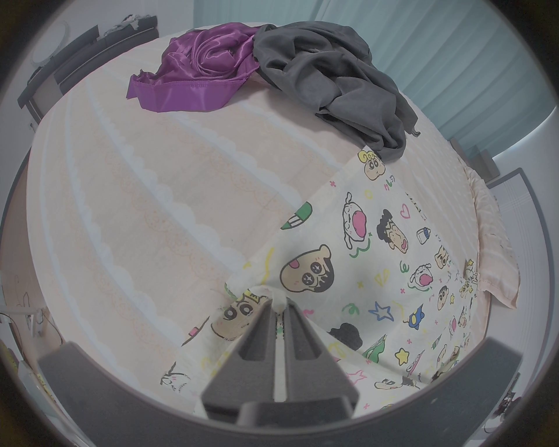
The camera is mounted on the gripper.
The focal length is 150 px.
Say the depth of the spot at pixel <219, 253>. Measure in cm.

11 cm.

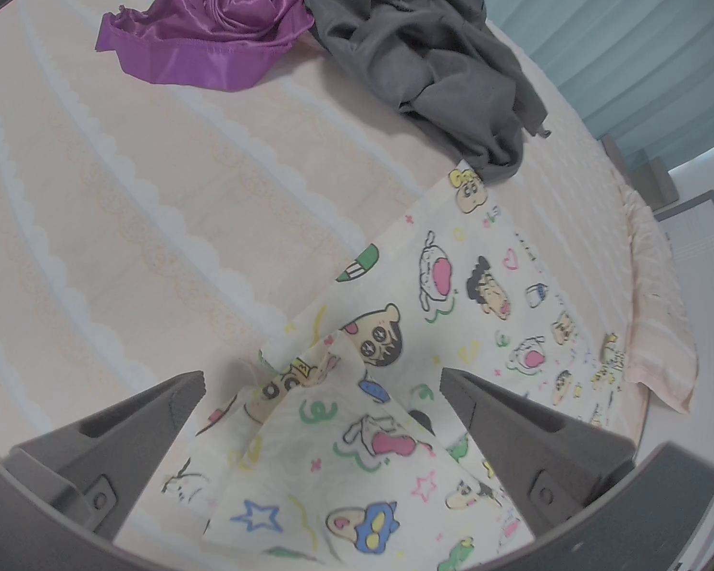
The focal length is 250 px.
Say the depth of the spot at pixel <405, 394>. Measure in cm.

16 cm.

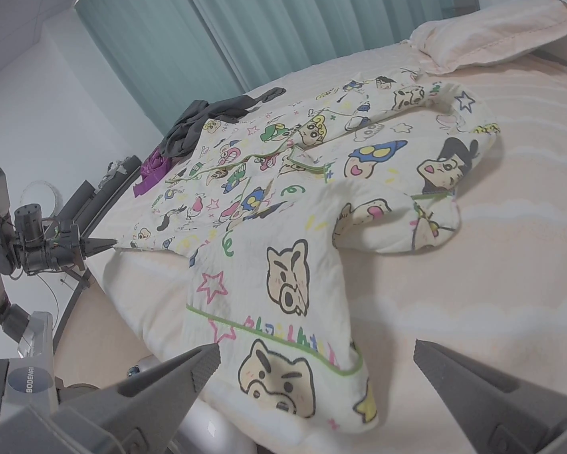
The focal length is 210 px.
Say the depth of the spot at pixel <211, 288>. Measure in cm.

17 cm.

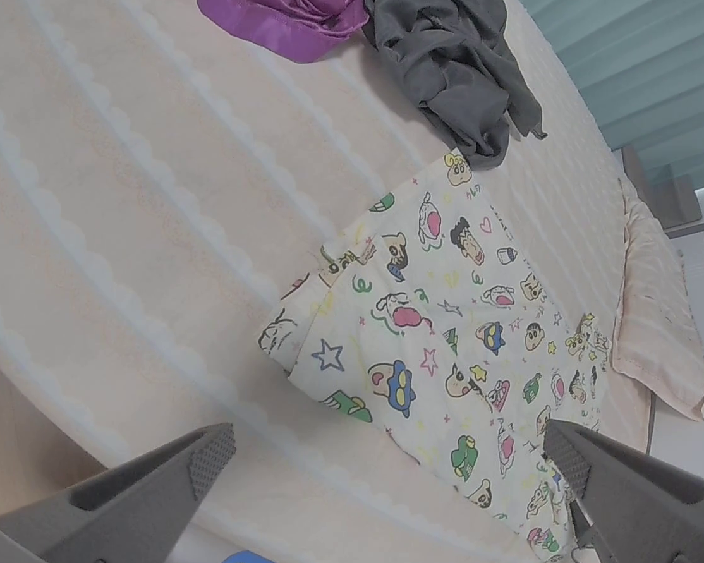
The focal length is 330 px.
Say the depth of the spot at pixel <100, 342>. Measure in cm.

18 cm.

